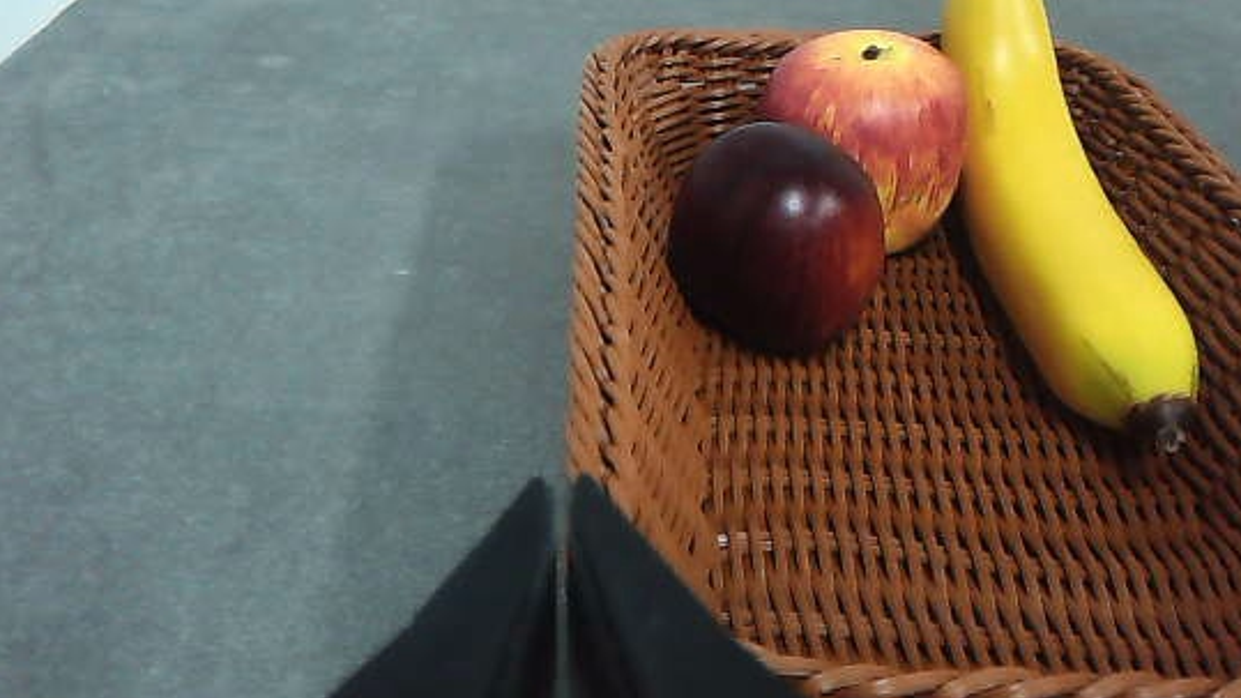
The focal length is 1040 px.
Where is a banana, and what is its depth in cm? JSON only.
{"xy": [1094, 314], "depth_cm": 28.3}
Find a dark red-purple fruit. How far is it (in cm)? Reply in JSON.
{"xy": [779, 219], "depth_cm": 29.2}
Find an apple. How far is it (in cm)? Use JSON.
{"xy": [880, 93], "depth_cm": 33.4}
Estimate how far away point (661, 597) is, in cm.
9.2
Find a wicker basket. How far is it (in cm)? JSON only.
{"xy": [1014, 595], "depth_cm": 24.8}
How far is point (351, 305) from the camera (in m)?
0.356
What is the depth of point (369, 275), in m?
0.371
